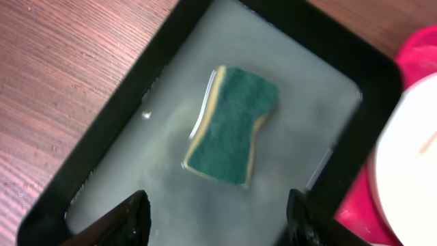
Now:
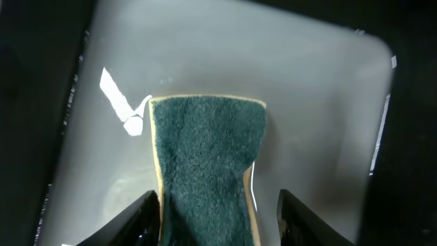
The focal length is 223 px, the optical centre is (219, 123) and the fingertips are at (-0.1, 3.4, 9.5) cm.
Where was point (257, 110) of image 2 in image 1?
[278, 89]
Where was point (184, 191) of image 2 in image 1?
[225, 115]
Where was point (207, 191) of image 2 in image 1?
[237, 119]
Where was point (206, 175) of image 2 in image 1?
[239, 111]
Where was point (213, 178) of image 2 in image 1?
[242, 114]
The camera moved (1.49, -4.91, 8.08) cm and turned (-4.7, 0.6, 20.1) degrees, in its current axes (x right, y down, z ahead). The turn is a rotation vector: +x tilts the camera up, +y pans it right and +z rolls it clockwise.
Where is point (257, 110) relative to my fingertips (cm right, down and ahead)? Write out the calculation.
In image 1: (278, 89)
Lens distortion: small
Corrected for the turn = (278, 89) rotated by (4.7, -0.6, -20.1) degrees = (258, 52)
Shift in y = 52 − 110 = -58 px
Pixels from centre = 52 − 123 = -71 px
Depth = (focal length × move down − pixels from centre × move ahead) / shift = (223 × (-4.91) − (-71) × 8.08) / (-58) = (-1094.93 − (-573.68)) / (-58) = -521.25 / (-58) = 9.0 cm
Right of the camera = (x − centre x) × depth / focal length = (257 − 219) × 9.0 / 223 = 1.5 cm
Down from the camera = (y − centre y) × depth / focal length = (110 − 123) × 9.0 / 223 = -0.5 cm
Offset = (right, down, depth) − fingertips = (1.5, -0.5, 9.0) − (-0.1, 3.4, 9.5) = (1.6, -3.9, -0.5) cm
Between the fingers? no
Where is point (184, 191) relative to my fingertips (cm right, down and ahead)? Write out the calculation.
In image 1: (225, 115)
Lens distortion: small
Corrected for the turn = (225, 115) rotated by (4.7, -0.6, -20.1) degrees = (216, 96)
Shift in y = 96 − 191 = -95 px
Pixels from centre = 96 − 123 = -27 px
Depth = (focal length × move down − pixels from centre × move ahead) / shift = (223 × (-4.91) − (-27) × 8.08) / (-95) = (-1094.93 − (-218.16)) / (-95) = -876.77 / (-95) = 9.2 cm
Right of the camera = (x − centre x) × depth / focal length = (184 − 219) × 9.2 / 223 = -1.4 cm
Down from the camera = (y − centre y) × depth / focal length = (191 − 123) × 9.2 / 223 = 2.8 cm
Offset = (right, down, depth) − fingertips = (-1.4, 2.8, 9.2) − (-0.1, 3.4, 9.5) = (-1.3, -0.6, -0.3) cm
Between the fingers? yes
